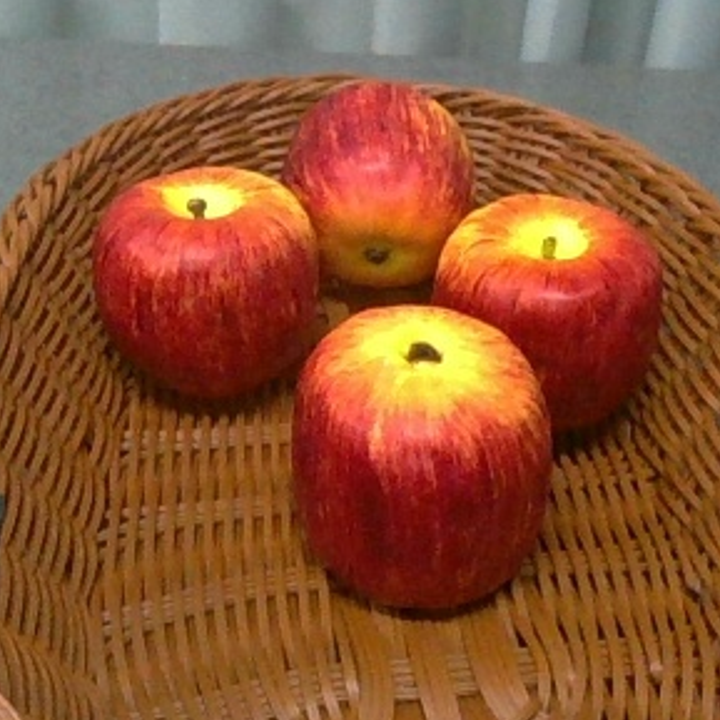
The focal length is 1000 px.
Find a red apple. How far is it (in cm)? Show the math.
Location: (556, 270)
Opposite edges: (482, 206), (642, 377)
Span in the image = √((642 − 482)² + (377 − 206)²) = 234 px
True span ≈ 6.9 cm
Depth = focal length × true span / span in the image = 1000 × 6.9 / 234 = 29.5 cm
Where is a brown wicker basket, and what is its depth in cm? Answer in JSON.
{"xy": [175, 666], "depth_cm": 23.8}
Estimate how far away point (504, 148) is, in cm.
40.1
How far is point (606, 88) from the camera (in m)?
0.61
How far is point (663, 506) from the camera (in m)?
0.29
